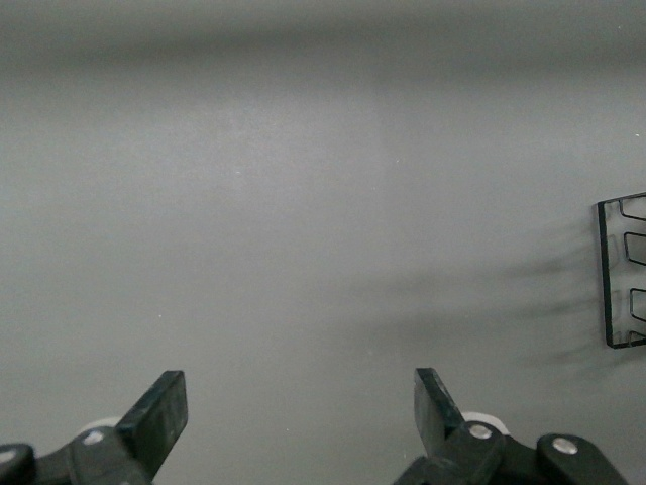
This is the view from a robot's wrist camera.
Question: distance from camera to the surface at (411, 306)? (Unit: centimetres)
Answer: 59.4 centimetres

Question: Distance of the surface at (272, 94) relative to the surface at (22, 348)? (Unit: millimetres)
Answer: 548 millimetres

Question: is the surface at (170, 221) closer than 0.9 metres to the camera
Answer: Yes

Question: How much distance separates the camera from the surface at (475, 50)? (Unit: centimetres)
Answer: 54.6 centimetres

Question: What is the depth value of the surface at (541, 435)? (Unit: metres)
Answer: 0.619 metres

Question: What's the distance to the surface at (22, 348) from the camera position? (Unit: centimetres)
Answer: 60.6 centimetres

